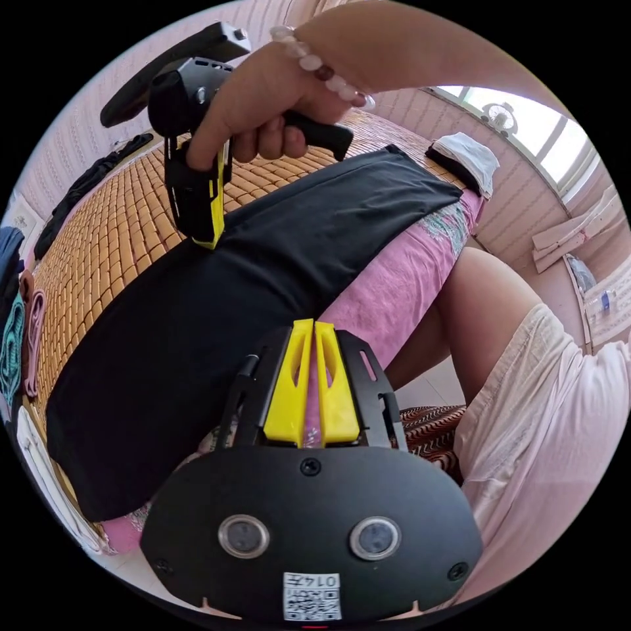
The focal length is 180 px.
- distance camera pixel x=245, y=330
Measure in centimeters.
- 16.3cm
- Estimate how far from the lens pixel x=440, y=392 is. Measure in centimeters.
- 74.1cm
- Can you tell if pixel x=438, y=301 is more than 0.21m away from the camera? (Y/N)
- Y
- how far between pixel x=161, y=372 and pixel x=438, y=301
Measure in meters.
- 0.467m
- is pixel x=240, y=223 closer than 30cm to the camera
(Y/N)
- Y
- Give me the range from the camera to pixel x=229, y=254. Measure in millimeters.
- 184mm
